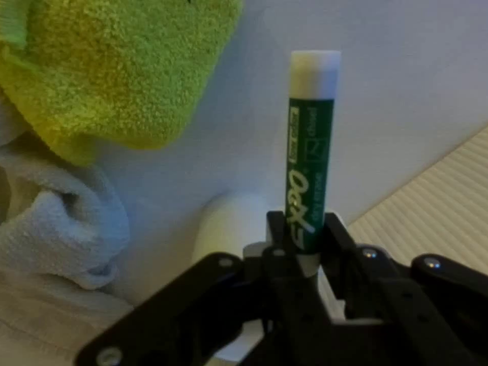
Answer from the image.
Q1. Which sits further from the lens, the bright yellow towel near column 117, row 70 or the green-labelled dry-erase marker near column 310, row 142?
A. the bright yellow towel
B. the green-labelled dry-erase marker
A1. A. the bright yellow towel

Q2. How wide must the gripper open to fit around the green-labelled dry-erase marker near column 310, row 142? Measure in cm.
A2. 1.6 cm

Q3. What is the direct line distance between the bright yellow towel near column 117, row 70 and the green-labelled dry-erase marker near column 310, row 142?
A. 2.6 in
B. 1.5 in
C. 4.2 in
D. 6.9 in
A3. C. 4.2 in

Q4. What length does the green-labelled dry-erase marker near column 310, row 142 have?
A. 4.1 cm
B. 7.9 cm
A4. B. 7.9 cm

